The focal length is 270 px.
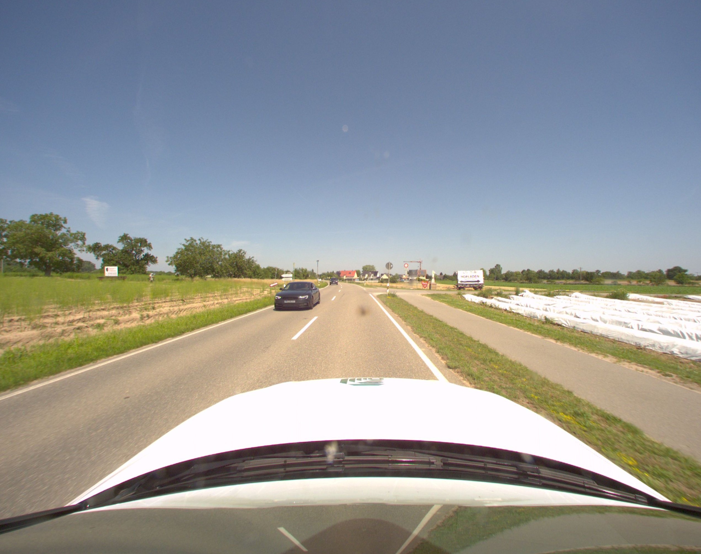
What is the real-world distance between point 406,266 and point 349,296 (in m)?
17.9

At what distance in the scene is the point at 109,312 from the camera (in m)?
12.6

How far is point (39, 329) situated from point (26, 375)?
18.4ft

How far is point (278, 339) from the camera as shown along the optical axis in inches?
267

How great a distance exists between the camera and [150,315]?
11.8 meters

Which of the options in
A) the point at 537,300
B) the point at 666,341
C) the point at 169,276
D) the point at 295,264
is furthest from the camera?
the point at 169,276

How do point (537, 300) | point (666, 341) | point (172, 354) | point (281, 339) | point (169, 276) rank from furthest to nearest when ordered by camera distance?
1. point (169, 276)
2. point (537, 300)
3. point (666, 341)
4. point (281, 339)
5. point (172, 354)

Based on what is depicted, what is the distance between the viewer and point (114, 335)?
770 centimetres

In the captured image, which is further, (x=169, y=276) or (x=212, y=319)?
(x=169, y=276)

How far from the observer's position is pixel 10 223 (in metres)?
57.6

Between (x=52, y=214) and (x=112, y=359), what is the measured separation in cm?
8248

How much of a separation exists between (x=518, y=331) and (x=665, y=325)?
5853 mm

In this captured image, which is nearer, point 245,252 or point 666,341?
point 666,341

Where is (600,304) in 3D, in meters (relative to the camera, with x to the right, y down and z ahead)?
(16.40, 1.79, 17.10)

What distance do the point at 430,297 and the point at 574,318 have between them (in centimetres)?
1247

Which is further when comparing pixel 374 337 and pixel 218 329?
pixel 218 329

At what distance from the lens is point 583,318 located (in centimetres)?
1272

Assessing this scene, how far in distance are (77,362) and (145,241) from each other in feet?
304

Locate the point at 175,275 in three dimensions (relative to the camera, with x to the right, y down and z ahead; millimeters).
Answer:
(-31611, -243, 49597)

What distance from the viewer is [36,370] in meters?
4.58

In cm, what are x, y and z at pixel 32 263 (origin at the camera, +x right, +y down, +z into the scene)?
(-7183, -301, 6298)

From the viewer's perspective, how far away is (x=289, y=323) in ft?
30.4

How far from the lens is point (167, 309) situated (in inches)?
521
